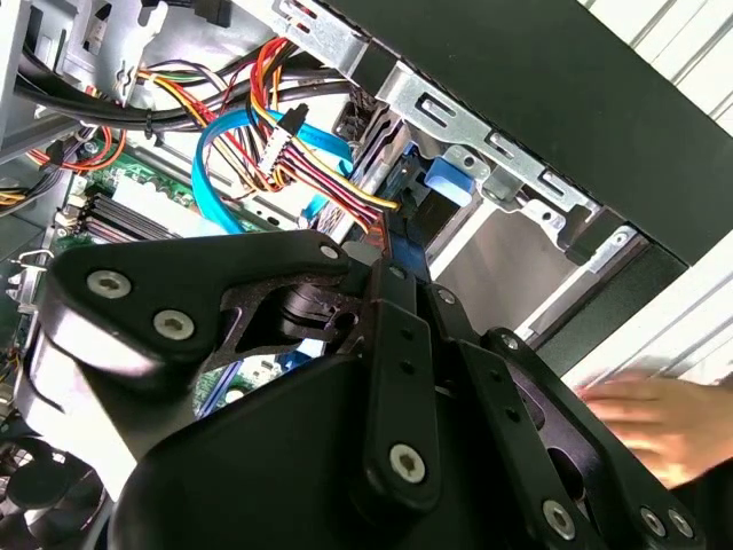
[request] The point at (201, 430) is how far from the camera, in centimetres?
[reply] 6.3 cm
[request] Tell me the distance from the camera to the point at (620, 136). Answer in centimetres.
[reply] 13.3 cm
[request] Assess if the point at (731, 111) is at a larger distance from the camera than the point at (242, 256).
[reply] yes
[request] please estimate depth for the point at (409, 218)
Answer in centimetres.
[reply] 16.3 cm
